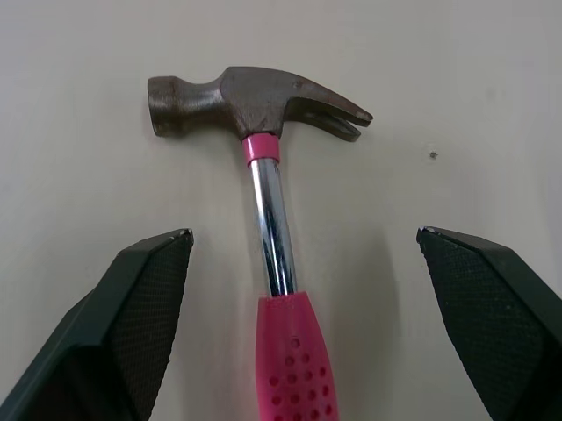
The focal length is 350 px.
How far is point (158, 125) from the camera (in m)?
0.12
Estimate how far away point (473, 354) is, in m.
0.07
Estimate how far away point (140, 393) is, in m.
0.07
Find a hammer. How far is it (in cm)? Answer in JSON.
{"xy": [250, 101], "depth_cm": 11.7}
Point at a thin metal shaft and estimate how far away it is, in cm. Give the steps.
Position in the image: (272, 218)
Opposite edges: (263, 159), (283, 294)
Span in the image = sqrt((283 - 263)**2 + (294 - 159)**2) = 136 px
Real span ~ 4.5 cm
Depth = focal length * real span / span in the image = 350 * 4.5 / 136 = 11.6 cm
